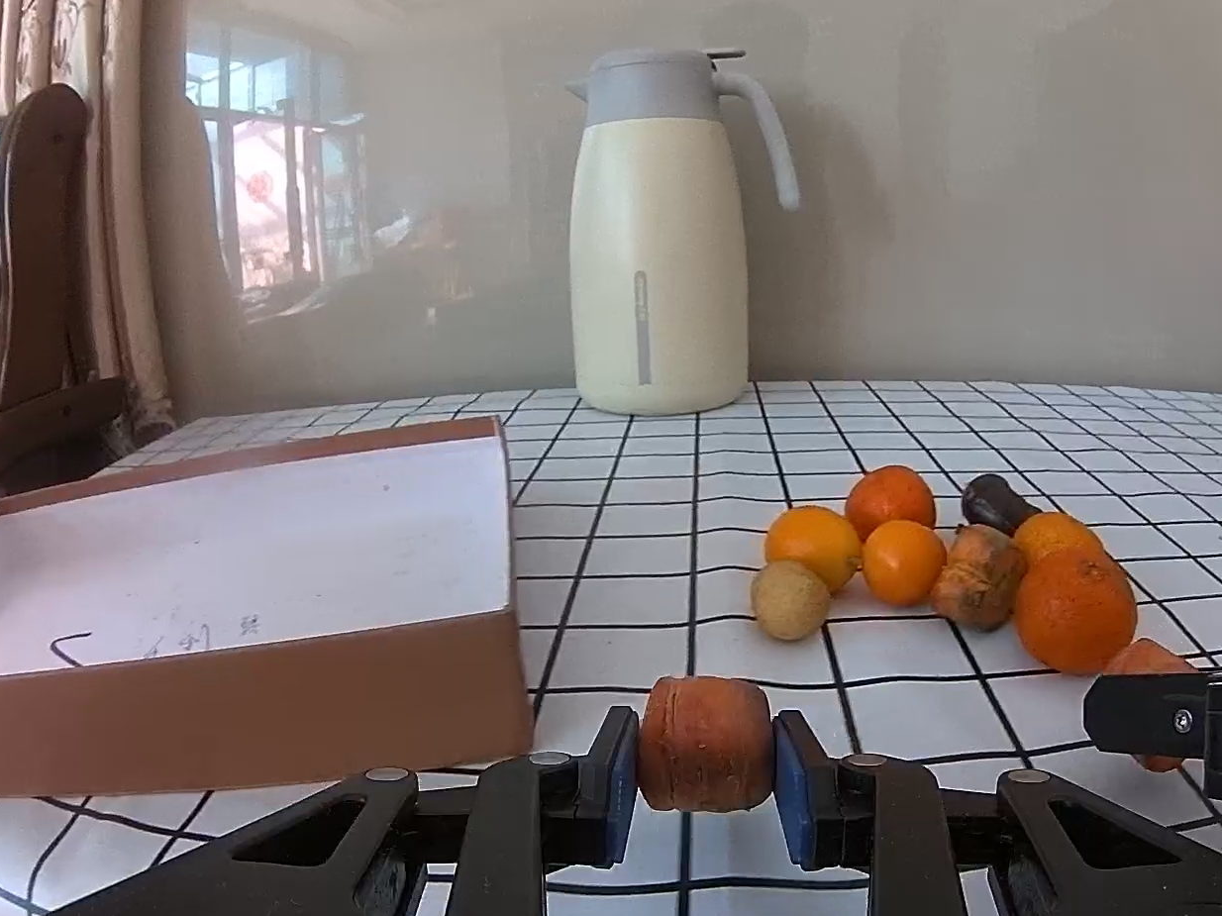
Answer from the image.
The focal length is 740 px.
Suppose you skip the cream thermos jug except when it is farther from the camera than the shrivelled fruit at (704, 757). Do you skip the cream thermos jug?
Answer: no
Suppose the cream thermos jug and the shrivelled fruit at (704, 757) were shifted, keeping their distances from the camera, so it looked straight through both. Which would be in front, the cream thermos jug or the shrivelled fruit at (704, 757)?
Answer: the shrivelled fruit
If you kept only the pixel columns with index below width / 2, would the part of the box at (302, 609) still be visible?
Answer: yes
